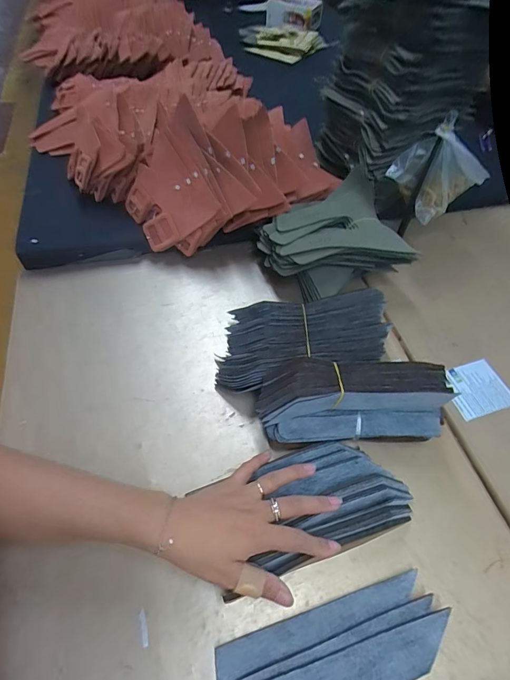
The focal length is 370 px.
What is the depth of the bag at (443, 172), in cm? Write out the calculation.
Edges: (404, 201), (470, 151)
True size ≈ 11.7 cm
Apparent size = √((470 − 404)² + (201 − 151)²) = 83 px
Distance = focal length × true size / apparent size = 370 × 11.7 / 83 = 52.2 cm
